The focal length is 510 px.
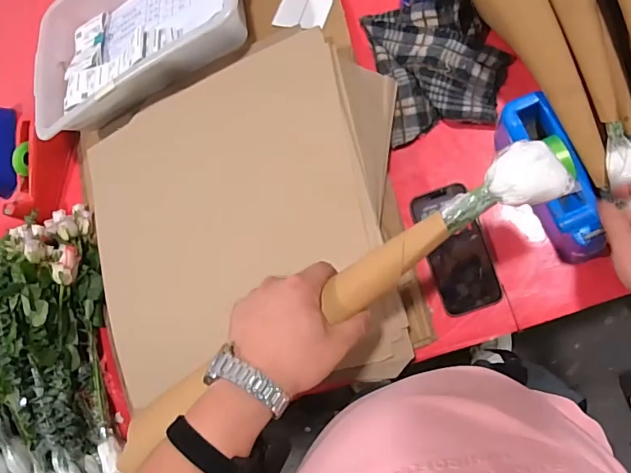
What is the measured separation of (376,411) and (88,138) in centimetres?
76.8

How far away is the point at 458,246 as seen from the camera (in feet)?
2.09

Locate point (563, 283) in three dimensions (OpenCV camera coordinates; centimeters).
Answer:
(31.8, 5.5, 59.7)

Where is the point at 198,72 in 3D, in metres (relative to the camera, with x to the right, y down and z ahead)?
(-0.195, -0.264, 0.768)

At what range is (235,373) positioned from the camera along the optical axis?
0.38m

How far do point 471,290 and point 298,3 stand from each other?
50.8 cm

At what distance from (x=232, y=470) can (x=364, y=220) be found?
12.79 inches

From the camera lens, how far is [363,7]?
729 mm

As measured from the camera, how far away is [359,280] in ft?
1.36

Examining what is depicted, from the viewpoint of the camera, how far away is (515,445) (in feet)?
0.94

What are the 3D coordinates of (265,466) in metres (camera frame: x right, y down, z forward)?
(-0.050, 0.194, 0.405)

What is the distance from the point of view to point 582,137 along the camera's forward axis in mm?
504

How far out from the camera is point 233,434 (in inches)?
14.18

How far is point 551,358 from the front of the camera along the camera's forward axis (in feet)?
4.19

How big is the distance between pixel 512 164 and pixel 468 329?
31.0cm

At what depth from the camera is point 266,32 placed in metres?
0.75
